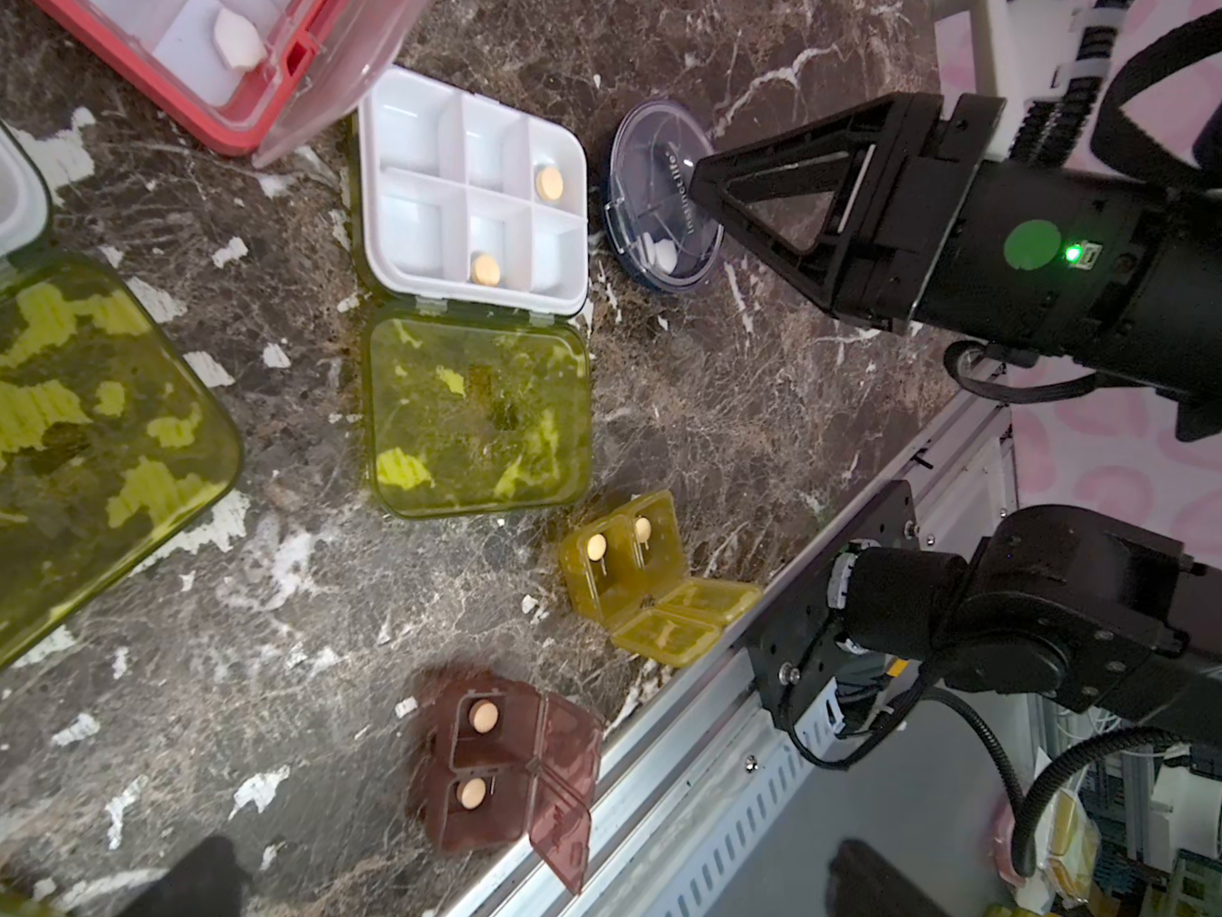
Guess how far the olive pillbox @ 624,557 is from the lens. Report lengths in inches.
Roughly 10.6 in from the viewpoint.

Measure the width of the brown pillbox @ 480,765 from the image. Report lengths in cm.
Around 7.2 cm across.

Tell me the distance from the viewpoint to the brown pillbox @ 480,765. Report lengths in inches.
Roughly 9.0 in from the viewpoint.

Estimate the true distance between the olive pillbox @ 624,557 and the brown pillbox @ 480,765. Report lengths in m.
Approximately 0.101 m.

